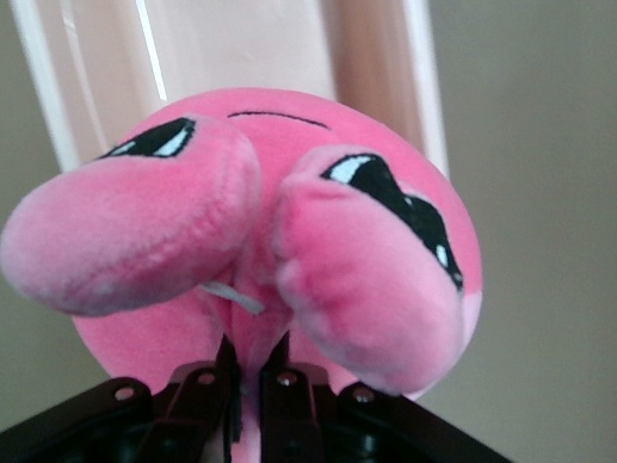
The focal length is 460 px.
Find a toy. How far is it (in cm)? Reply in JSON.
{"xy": [253, 215], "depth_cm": 12.0}
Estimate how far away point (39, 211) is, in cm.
10.4
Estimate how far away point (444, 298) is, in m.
0.102
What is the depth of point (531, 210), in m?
0.446
